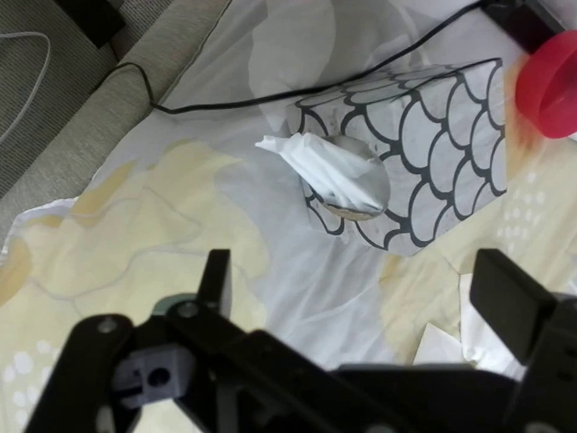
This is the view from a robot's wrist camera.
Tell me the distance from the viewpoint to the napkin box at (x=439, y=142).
0.32 metres

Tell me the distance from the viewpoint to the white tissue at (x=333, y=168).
0.31 metres

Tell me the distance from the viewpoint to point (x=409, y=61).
0.42 metres

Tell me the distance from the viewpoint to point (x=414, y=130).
0.30 metres

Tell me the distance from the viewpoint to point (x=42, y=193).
0.57 metres

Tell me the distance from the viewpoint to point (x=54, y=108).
0.87 metres

